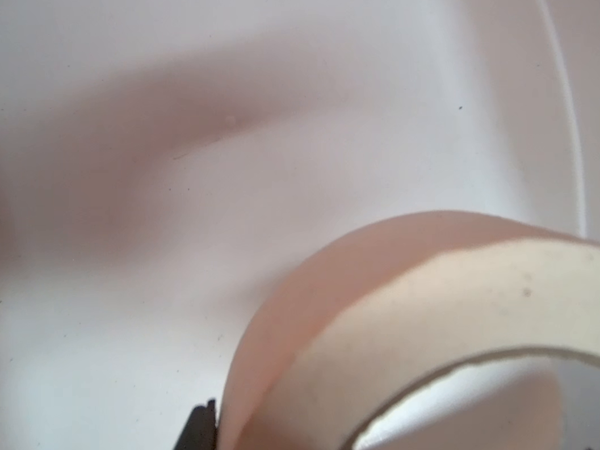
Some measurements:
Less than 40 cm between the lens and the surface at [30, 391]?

Yes.

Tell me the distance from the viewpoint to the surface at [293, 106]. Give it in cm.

That's 21.2 cm.

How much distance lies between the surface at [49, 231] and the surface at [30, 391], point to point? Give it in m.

That's roughly 0.076 m.

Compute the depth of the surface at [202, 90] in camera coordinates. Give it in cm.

The camera is 20.5 cm from the surface at [202, 90].

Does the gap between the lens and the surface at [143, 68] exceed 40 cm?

No.

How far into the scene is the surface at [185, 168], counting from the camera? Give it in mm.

Close to 202 mm.

